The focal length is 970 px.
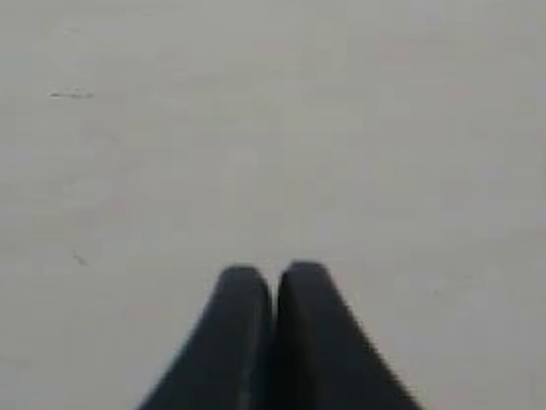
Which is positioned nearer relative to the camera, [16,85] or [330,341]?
[330,341]

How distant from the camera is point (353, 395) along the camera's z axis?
8.8 cm

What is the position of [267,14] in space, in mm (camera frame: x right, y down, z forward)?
(-3, -99, 501)

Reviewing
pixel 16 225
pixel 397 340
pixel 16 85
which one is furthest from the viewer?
pixel 16 85

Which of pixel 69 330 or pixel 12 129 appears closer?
pixel 69 330

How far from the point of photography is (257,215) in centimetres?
39.0

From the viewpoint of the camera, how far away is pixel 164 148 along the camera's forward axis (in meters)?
0.431

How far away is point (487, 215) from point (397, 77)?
0.324 ft

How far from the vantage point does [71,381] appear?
34.6 cm

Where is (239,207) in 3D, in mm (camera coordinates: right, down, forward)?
(-13, 1, 395)

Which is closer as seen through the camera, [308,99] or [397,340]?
[397,340]

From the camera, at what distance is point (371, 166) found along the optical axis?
1.315 feet

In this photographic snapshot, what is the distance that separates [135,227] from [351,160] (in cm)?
9.3

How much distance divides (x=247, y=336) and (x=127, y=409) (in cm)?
24.5

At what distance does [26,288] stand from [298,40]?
182mm

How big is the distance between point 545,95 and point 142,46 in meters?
0.205

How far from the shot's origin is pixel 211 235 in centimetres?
38.6

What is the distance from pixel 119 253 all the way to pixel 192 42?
148mm

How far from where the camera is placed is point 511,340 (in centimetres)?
32.8

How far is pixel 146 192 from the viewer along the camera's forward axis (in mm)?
411

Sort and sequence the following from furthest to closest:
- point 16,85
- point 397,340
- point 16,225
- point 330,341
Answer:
point 16,85 > point 16,225 > point 397,340 > point 330,341

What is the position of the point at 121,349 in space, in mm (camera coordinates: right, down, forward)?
(-53, 50, 352)

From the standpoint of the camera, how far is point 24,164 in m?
0.439
